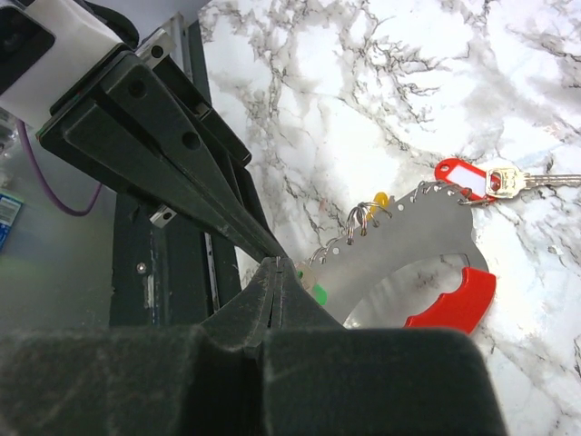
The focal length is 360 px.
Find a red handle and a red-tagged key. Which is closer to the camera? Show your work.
Red handle: at (460, 309), depth ~ 20.6 cm
Red-tagged key: at (452, 170), depth ~ 25.7 cm
Compare the depths: 20.6 < 25.7
Closer to the camera: red handle
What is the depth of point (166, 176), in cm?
17.4
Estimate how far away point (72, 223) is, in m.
0.491
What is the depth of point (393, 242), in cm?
19.9
